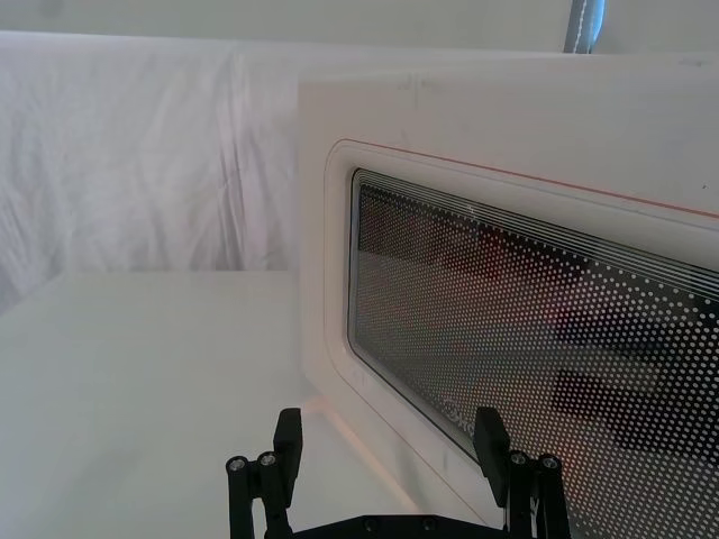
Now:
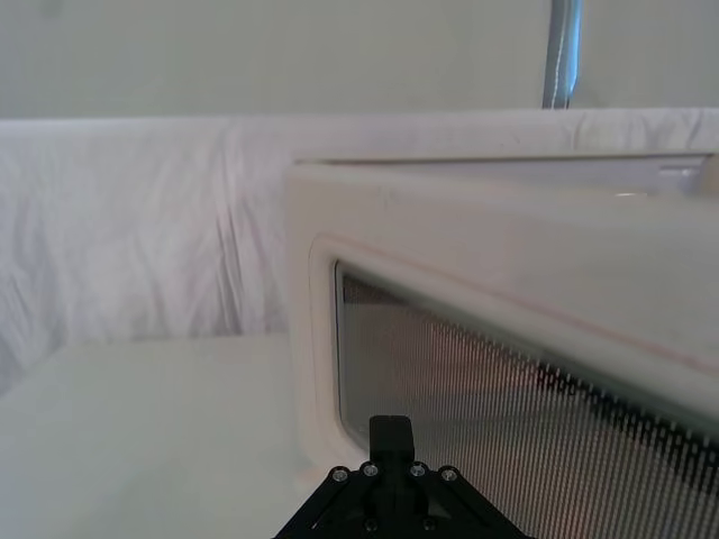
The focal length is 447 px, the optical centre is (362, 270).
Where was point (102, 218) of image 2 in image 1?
[102, 142]
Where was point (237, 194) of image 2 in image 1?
[243, 125]
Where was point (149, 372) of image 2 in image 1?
[150, 299]
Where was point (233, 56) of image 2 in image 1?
out of view
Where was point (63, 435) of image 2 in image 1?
[64, 351]
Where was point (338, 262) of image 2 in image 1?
[357, 170]
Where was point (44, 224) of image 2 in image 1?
[41, 145]
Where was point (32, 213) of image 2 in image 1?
[28, 133]
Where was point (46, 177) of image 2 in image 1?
[43, 95]
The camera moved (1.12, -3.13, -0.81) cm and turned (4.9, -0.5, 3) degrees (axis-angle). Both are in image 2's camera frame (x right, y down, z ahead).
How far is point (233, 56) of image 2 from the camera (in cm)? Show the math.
Match in image 1: out of view, so can't triangulate
Depth ~ 82.5 cm
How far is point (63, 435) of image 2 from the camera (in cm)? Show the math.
Match in image 1: (64, 351)
Lens distortion: small
With the camera's turn undone = (64, 351) rotated by (-4.9, 0.5, -3) degrees = (69, 406)
Disparity in y = 406 - 435 = -29 px
Pixels from centre = 406 - 270 = 136 px
Depth = (focal length * move down - pixels from centre * move ahead) / disparity = (447 * (-3.13) - 136 * (-0.81)) / (-29) = (-1399.11 - (-110.16)) / (-29) = -1288.95 / (-29) = 44.4 cm
